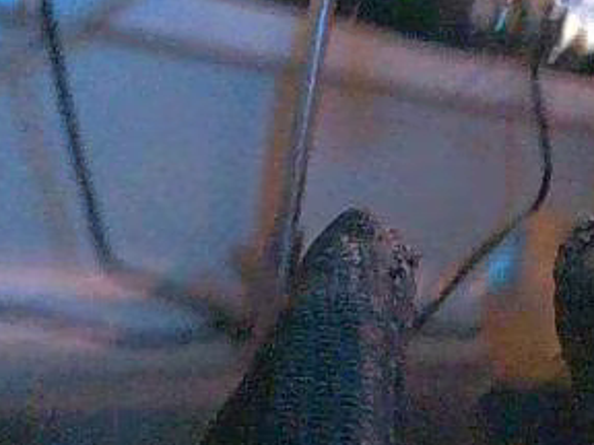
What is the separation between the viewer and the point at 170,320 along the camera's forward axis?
554mm

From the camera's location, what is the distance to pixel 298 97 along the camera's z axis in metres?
0.55

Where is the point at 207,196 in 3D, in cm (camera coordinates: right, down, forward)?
(-5.8, -1.7, 56.5)

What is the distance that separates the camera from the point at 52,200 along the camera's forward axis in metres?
0.52

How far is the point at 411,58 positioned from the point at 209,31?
0.15 m

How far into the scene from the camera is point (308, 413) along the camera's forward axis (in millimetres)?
65

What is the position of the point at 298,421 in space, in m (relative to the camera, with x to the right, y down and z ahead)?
(0.000, 0.015, 0.065)

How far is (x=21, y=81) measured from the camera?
49.9 cm

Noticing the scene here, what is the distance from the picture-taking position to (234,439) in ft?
0.22

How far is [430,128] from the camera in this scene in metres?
0.64

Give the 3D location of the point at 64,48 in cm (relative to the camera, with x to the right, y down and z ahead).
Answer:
(-13.4, -10.2, 50.5)

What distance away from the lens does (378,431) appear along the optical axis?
0.214ft

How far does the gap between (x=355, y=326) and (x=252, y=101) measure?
19.70 inches

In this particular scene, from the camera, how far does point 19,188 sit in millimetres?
513

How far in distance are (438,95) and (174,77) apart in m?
0.20
